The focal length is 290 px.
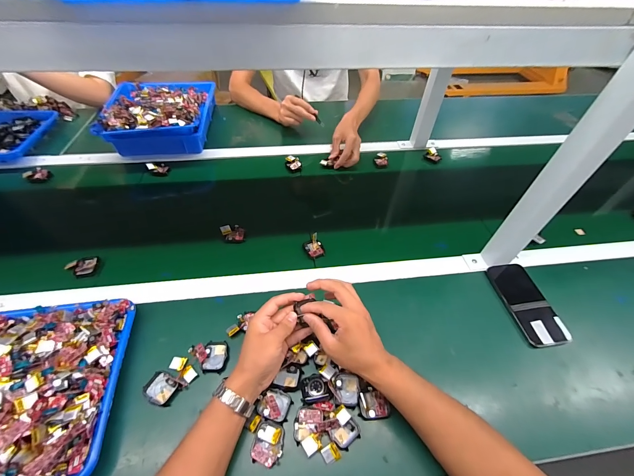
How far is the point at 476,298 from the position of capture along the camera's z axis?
0.524 meters

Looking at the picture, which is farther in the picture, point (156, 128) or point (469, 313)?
point (156, 128)

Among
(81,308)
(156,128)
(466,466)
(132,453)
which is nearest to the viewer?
(466,466)

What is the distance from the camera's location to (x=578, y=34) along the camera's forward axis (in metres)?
0.315

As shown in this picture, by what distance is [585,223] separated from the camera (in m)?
0.740

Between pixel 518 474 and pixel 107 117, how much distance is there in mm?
969

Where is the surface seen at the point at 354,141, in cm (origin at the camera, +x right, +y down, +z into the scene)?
(9.7, -25.1, 75.7)

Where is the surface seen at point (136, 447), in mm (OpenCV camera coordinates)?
(-238, 276, 382)

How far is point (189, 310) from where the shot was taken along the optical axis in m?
0.499

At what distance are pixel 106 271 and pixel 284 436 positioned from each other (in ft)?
1.411

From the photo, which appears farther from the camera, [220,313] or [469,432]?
[220,313]

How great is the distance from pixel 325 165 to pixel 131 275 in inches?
20.07

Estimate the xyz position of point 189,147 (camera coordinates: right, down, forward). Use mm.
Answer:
(-338, -239, 770)

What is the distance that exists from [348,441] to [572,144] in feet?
1.663

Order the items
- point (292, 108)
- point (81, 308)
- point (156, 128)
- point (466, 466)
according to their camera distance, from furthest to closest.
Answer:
point (292, 108) → point (156, 128) → point (81, 308) → point (466, 466)

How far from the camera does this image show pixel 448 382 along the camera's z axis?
1.475 feet

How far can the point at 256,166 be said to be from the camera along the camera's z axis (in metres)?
0.795

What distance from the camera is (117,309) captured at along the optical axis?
18.26 inches

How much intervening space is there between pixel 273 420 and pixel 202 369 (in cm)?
13.1

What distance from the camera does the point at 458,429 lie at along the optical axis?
1.128 feet

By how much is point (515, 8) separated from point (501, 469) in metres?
0.500

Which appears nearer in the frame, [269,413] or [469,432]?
[469,432]

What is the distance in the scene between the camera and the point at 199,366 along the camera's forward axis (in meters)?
0.440
